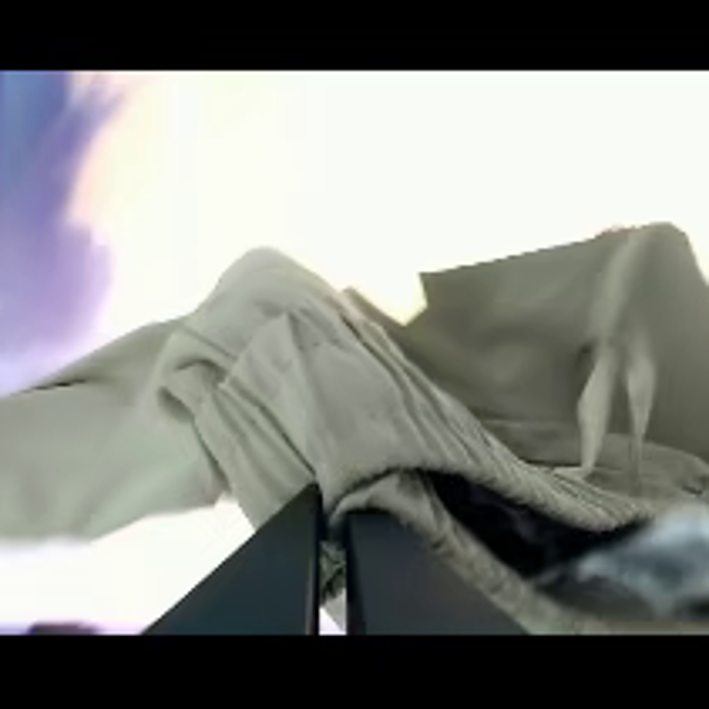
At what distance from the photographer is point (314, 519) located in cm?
14.3

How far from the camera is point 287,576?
11.8cm

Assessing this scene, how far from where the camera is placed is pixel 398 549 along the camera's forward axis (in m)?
0.129

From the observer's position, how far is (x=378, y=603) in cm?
11.2

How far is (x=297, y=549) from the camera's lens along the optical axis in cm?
12.8

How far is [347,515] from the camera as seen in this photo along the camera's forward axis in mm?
146

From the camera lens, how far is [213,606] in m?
0.107

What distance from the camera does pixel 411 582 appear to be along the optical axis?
0.380 ft

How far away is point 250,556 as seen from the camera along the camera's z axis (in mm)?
125
